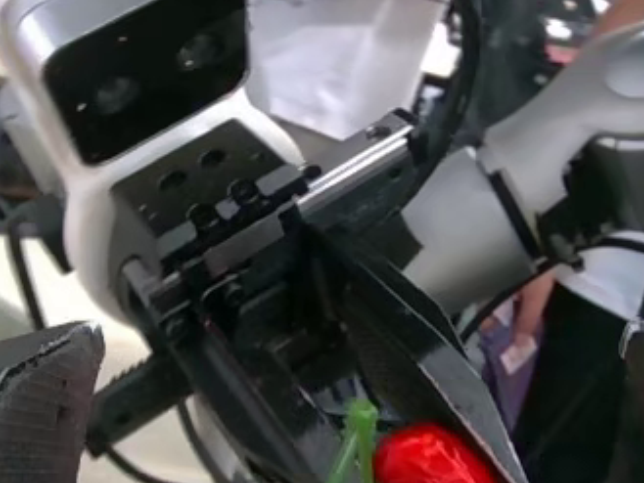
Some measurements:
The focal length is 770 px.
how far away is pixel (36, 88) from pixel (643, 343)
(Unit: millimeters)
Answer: Somewhere around 113 mm.
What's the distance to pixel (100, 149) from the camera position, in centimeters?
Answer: I'd estimate 16.3 cm.
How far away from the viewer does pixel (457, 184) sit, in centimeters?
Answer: It's roughly 31.7 cm from the lens.
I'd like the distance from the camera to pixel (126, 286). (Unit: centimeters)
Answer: I'd estimate 18.2 cm.
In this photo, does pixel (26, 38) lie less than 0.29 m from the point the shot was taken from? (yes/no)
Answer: Yes
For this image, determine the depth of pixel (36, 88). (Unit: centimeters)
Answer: Around 14.4 cm.
